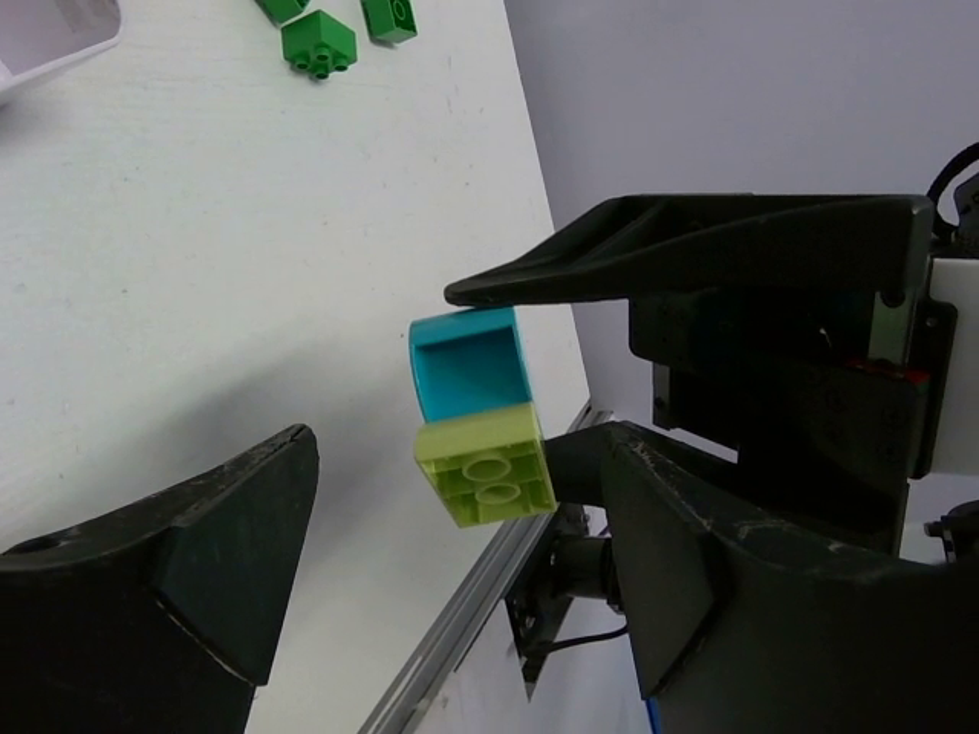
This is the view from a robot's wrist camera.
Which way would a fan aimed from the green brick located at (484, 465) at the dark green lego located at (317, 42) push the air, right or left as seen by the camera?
left
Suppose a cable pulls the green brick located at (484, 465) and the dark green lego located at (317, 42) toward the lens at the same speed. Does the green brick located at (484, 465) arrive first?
yes
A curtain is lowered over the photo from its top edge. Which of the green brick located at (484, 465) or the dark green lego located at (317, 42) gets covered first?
the dark green lego
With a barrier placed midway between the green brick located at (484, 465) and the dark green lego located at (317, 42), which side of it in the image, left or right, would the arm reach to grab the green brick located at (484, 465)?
right
